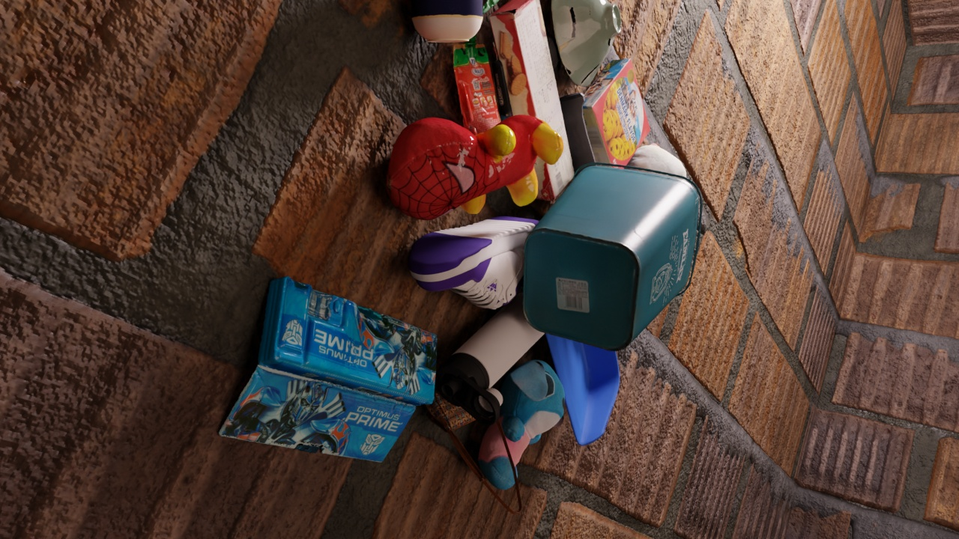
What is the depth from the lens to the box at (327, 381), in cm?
75.7
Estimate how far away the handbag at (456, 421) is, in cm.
88.8
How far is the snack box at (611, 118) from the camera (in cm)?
113.5
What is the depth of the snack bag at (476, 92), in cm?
87.4
